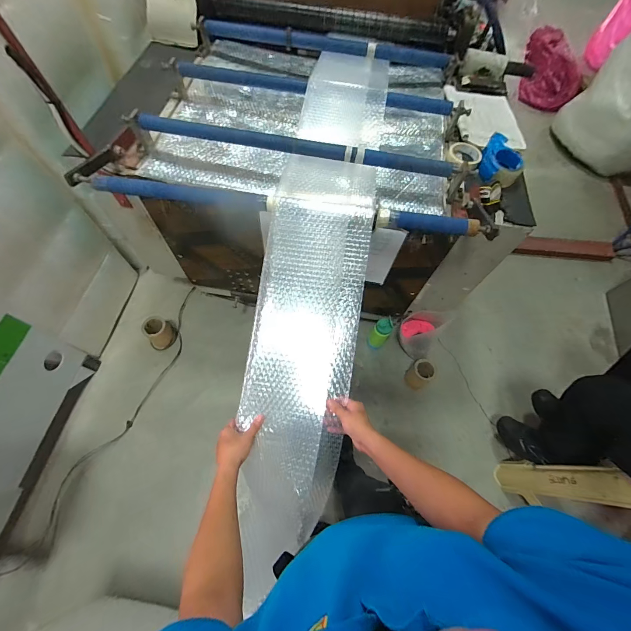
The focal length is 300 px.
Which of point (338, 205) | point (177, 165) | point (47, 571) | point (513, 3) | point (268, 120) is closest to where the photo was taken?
point (338, 205)

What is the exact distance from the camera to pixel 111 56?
107.1 centimetres

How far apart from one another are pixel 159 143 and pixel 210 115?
18.6 centimetres

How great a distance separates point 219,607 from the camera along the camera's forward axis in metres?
0.331

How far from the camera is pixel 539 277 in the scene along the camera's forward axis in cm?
162.3

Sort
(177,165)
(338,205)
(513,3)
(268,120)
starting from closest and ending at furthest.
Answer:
(338,205), (177,165), (268,120), (513,3)

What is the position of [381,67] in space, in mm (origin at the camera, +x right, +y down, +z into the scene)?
(216, -809, 989)

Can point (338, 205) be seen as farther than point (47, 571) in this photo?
No

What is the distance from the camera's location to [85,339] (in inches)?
49.27

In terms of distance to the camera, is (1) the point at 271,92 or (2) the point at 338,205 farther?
(1) the point at 271,92

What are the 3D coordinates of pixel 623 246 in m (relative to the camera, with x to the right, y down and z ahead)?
(1.816, -0.407, 1.787)

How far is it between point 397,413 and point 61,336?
4.473 feet

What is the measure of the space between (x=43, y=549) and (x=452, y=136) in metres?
1.970

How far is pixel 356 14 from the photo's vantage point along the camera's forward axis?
1.037 meters

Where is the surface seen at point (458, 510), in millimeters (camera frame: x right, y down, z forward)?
(180, 244, 380)

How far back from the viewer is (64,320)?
113.8 cm

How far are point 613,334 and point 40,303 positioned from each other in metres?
2.485

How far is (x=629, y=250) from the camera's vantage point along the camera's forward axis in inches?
69.22

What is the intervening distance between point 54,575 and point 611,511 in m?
1.998

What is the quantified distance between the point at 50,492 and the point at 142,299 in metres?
0.831

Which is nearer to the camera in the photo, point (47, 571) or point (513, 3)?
point (47, 571)

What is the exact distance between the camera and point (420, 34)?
1018mm

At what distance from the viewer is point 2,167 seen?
862 mm
